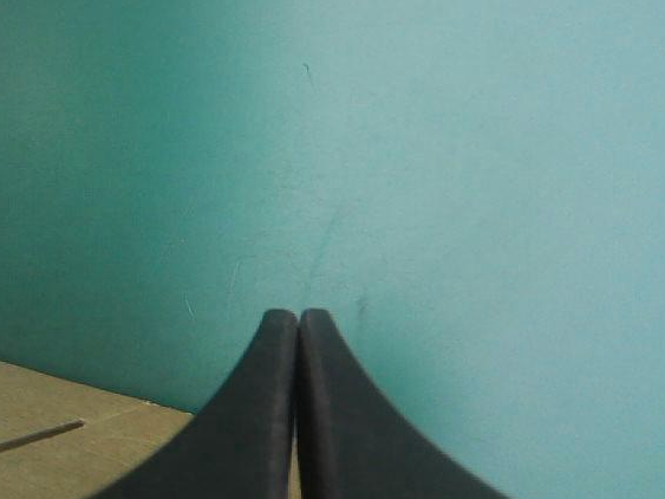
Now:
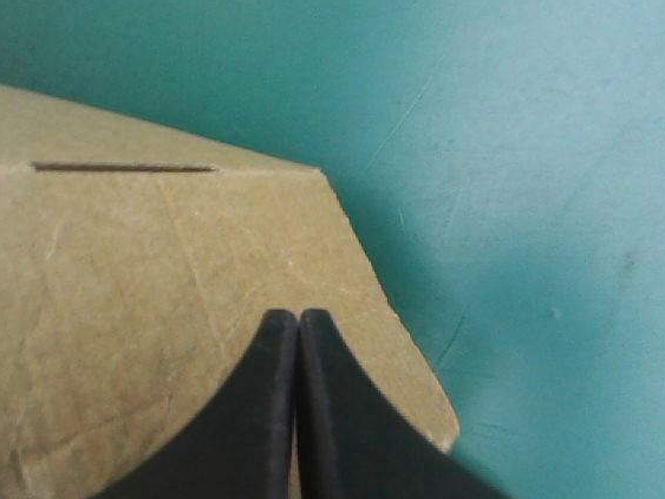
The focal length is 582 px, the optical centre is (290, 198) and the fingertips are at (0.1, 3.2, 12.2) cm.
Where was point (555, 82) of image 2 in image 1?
[287, 179]
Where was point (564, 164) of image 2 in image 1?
[303, 241]
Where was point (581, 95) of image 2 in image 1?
[306, 187]
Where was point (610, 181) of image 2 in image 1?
[337, 248]
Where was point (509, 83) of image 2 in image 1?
[255, 185]
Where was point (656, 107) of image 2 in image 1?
[357, 189]
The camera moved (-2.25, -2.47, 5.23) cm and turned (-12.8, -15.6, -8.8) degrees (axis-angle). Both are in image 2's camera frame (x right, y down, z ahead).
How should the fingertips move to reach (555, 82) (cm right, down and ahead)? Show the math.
Same point in image 1: (287, 179)
Lens distortion: small
Corrected for the turn = (287, 179) rotated by (12.8, 15.6, 8.8) degrees = (466, 55)
Disparity in x = 466 - 555 = -89 px
Pixels from centre = 466 - 290 = 176 px
Depth = (focal length * move right - pixels from centre * move ahead) / disparity = (582 * (-2.25) - 176 * 5.23) / (-89) = (-1309.5 - 920.48) / (-89) = -2229.98 / (-89) = 25.1 cm
Right of the camera = (x - centre x) * depth / focal length = (555 - 290) * 25.1 / 582 = 11.4 cm
Down from the camera = (y - centre y) * depth / focal length = (82 - 198) * 25.1 / 582 = -5.0 cm
From the fingertips = (right, down, depth) - fingertips = (11.4, -5.0, 25.1) - (0.1, 3.2, 12.2) = (11.3, -8.2, 12.9) cm
Between the fingers? no
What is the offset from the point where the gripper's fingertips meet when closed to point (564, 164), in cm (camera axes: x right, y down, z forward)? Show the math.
Same point in image 1: (303, 241)
Lens distortion: small
Corrected for the turn = (303, 241) rotated by (12.8, 15.6, 8.8) degrees = (471, 123)
Disparity in x = 471 - 564 = -93 px
Pixels from centre = 471 - 290 = 181 px
Depth = (focal length * move right - pixels from centre * move ahead) / disparity = (582 * (-2.25) - 181 * 5.23) / (-93) = (-1309.5 - 946.63) / (-93) = -2256.13 / (-93) = 24.3 cm
Right of the camera = (x - centre x) * depth / focal length = (564 - 290) * 24.3 / 582 = 11.4 cm
Down from the camera = (y - centre y) * depth / focal length = (164 - 198) * 24.3 / 582 = -1.4 cm
From the fingertips = (right, down, depth) - fingertips = (11.4, -1.4, 24.3) - (0.1, 3.2, 12.2) = (11.3, -4.6, 12.1) cm
Between the fingers? no
